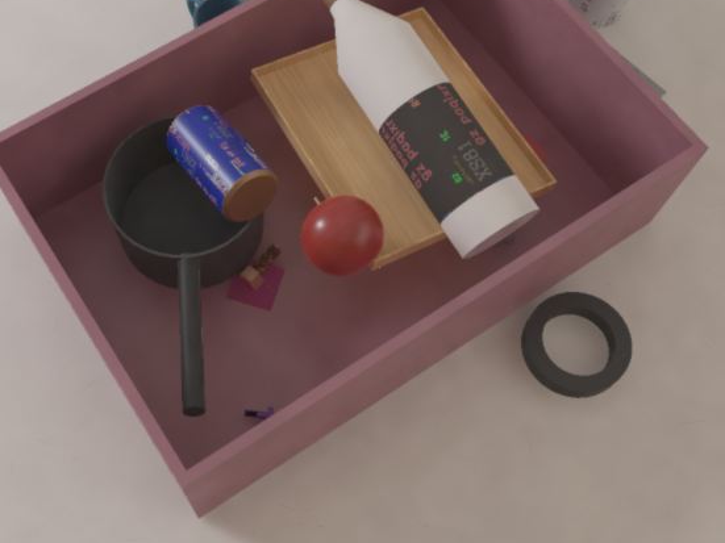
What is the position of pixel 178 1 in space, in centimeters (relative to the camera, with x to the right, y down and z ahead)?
(-23.4, -34.4, 121.4)

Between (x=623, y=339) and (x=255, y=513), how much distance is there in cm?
42.4

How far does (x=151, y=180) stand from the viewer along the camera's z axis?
1.103 m

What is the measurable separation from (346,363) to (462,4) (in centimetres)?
47.4

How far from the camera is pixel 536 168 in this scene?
1060 mm

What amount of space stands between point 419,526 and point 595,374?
242mm

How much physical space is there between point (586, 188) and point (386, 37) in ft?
1.066

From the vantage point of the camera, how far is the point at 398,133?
37.92 inches

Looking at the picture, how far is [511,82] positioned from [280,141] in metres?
0.291

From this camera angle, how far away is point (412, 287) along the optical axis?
108.2 cm

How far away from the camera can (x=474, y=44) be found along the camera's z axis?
3.983ft

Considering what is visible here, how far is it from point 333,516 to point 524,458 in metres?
0.205

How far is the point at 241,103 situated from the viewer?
115.8 cm

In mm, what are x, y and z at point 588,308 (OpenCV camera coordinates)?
(240, 39, 1064)

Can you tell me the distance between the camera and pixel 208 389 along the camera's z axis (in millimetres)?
1020

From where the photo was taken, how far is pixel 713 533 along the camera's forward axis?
1.006m

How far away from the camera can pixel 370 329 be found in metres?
1.059

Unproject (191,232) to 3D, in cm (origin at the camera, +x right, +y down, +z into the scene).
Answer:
(-19.2, -4.4, 108.1)
